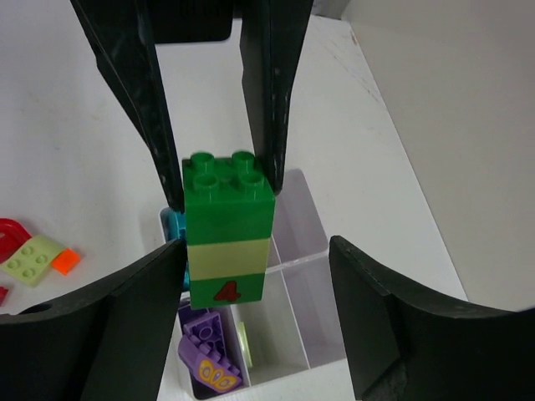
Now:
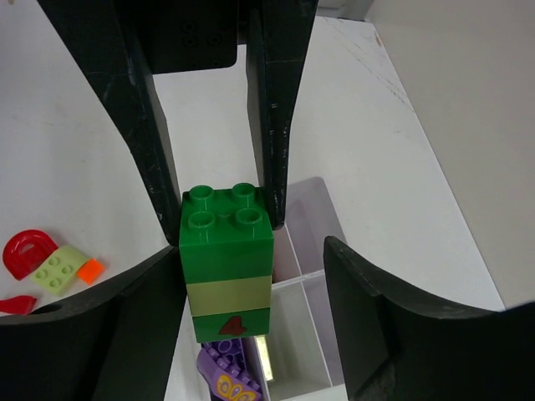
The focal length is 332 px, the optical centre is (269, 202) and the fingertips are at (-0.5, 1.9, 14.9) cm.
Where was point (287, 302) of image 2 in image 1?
[266, 290]
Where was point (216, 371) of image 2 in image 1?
[198, 356]
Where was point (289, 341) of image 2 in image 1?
[268, 328]
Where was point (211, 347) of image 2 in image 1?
[193, 333]
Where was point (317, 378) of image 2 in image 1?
[295, 361]
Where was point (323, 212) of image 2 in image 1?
[302, 203]
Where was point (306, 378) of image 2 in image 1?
[284, 363]
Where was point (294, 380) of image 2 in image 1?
[273, 365]
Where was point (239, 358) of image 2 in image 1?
[219, 345]
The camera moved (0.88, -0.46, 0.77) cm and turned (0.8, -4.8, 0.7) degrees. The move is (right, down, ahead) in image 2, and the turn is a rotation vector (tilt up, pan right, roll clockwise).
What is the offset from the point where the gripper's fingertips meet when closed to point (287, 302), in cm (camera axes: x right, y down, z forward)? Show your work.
Same point in image 1: (266, 290)
Lens distortion: small
Corrected for the turn = (266, 290) rotated by (-0.8, 4.8, -0.7) degrees = (295, 295)
Disparity in x = 295 - 287 = 8 px, too small to triangulate
Depth: about 34.8 cm
Right of the camera = (x - centre x) * depth / focal length = (287 - 269) * 34.8 / 332 = 1.9 cm
Down from the camera = (y - centre y) * depth / focal length = (302 - 202) * 34.8 / 332 = 10.5 cm
From the fingertips = (right, down, depth) - fingertips = (1.9, 10.5, 34.8) - (-0.5, 1.9, 14.9) = (2.4, 8.6, 19.9) cm
Between the fingers? no
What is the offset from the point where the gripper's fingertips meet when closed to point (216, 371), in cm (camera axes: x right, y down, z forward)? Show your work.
Same point in image 1: (198, 356)
Lens distortion: small
Corrected for the turn = (198, 356) rotated by (-0.8, 4.8, -0.7) degrees = (228, 360)
Disparity in x = 228 - 216 = 12 px
Pixels from centre = 228 - 269 = -41 px
Depth = (focal length * move right - pixels from centre * move ahead) / disparity = (332 * 0.88 - (-41) * 0.77) / 12 = (292.16 - (-31.57)) / 12 = 323.73 / 12 = 27.0 cm
Right of the camera: about -4.4 cm
Down from the camera: about 13.9 cm
From the fingertips = (right, down, depth) - fingertips = (-4.4, 13.9, 27.0) - (-0.5, 1.9, 14.9) = (-3.9, 12.0, 12.1) cm
Between the fingers? no
